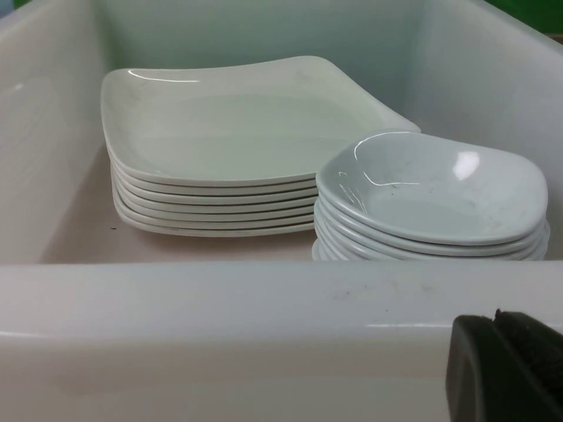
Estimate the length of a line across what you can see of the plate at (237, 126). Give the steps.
Physical span ≈ 24.3 cm
Opposite edges: (104, 133), (397, 113)
Span in pixels = √((397 - 104)² + (133 - 113)²) = 294 px
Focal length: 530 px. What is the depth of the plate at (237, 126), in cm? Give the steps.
Depth = focal length · physical span / span in pixels = 530 · 24.3 / 294 = 43.8 cm
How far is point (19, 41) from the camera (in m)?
0.357
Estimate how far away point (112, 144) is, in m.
0.397
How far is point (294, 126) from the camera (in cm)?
48.2
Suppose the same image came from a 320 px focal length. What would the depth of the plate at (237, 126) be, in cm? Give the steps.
Depth = focal length · physical span / span in pixels = 320 · 24.3 / 294 = 26.4 cm
